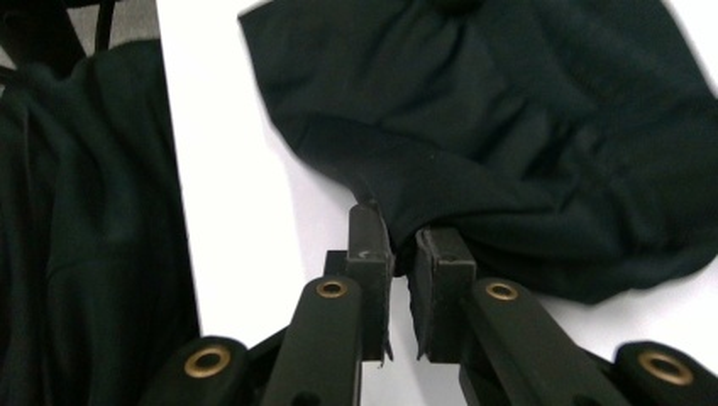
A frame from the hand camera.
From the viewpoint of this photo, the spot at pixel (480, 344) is 0.067 m away.
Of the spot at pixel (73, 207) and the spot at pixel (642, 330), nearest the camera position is the spot at pixel (642, 330).
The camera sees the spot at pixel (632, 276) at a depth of 0.096 m.
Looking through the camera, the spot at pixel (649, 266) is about 0.096 m away.
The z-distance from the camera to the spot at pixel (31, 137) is 0.240 m.
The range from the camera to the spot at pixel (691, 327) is 0.132 m.
